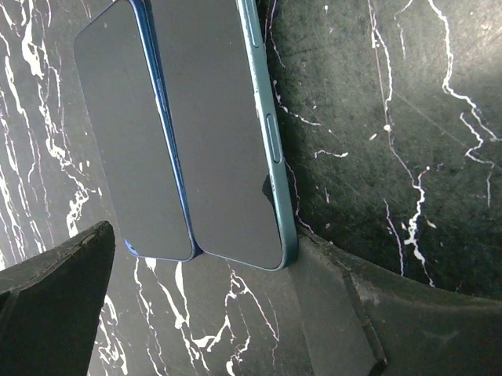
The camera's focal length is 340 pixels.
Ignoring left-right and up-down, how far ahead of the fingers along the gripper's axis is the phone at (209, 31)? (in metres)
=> approximately 0.059 meters
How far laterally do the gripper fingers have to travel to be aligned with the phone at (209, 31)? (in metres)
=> 0.004 meters to the right
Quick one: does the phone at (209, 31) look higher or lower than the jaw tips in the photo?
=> higher
